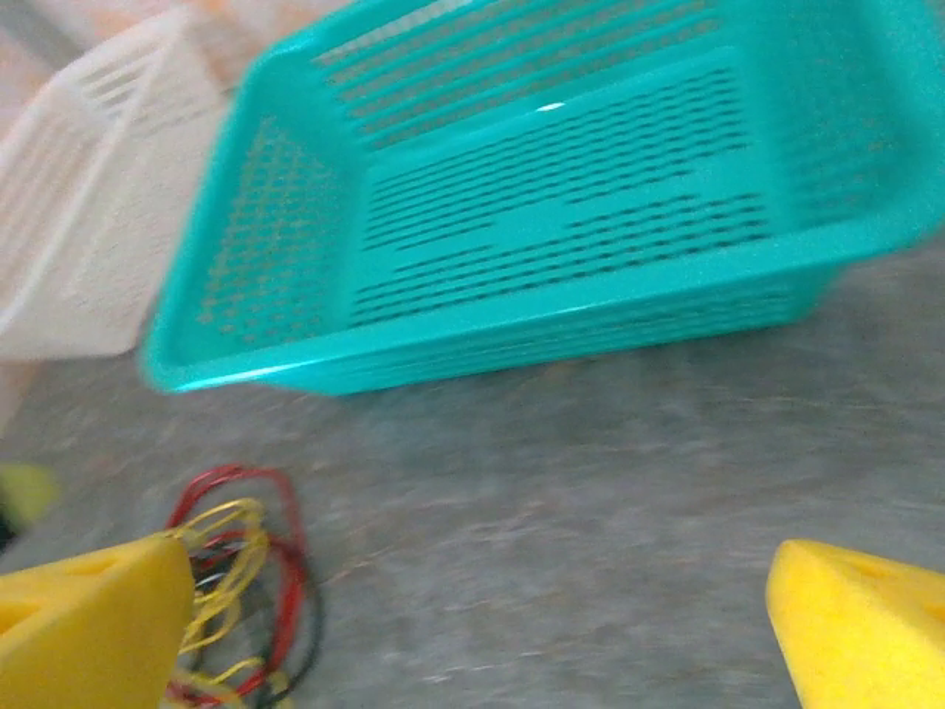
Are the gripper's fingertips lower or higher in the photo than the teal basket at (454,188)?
lower
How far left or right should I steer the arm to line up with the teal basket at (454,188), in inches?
left by 0.7 inches
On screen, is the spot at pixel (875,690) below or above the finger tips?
below
